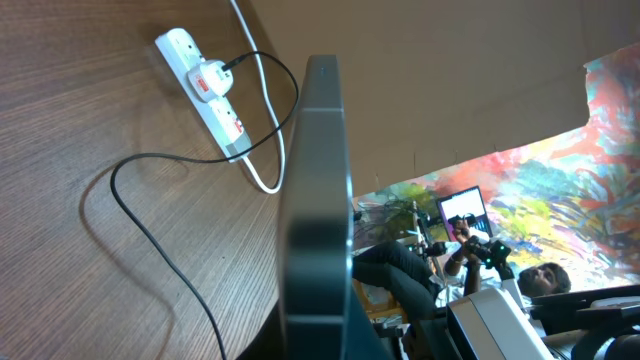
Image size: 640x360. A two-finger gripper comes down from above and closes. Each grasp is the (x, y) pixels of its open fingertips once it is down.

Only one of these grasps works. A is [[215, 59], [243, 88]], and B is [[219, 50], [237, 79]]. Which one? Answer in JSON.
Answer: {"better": "B", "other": "slips"}

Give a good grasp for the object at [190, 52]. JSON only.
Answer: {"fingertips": [[222, 54], [237, 94]]}

